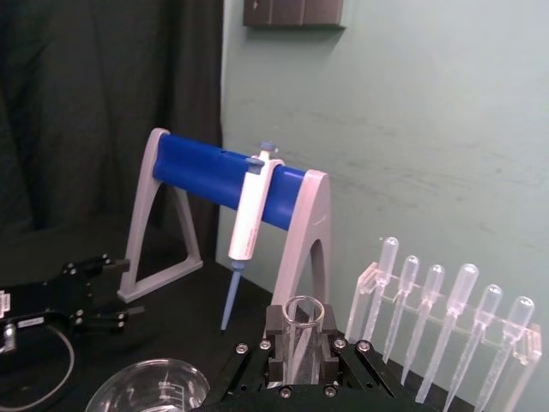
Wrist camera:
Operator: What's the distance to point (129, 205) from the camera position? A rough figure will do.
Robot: 896 mm.
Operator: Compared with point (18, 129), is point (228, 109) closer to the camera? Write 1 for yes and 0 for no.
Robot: 0
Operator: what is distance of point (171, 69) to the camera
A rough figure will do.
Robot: 835 mm.
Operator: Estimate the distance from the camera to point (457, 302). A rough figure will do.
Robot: 306 mm.
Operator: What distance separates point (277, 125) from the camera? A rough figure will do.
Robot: 877 mm.
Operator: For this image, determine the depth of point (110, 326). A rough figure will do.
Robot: 382 mm.
